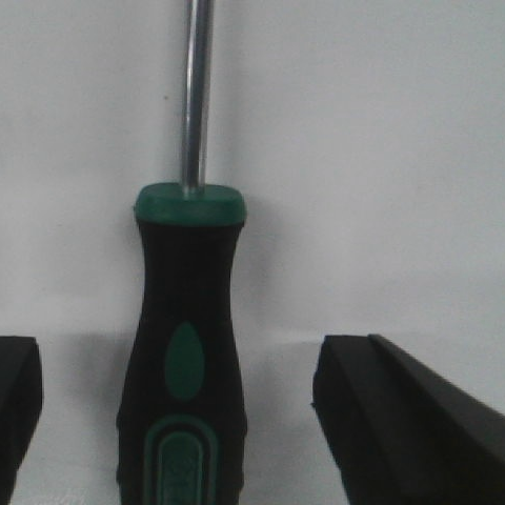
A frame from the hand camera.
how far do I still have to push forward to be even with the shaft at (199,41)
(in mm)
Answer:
Approximately 33 mm.
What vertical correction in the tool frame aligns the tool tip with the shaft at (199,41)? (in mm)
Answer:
Up: 70 mm.
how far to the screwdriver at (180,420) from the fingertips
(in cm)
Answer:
Approximately 1.2 cm.
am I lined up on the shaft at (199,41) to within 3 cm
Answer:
No.
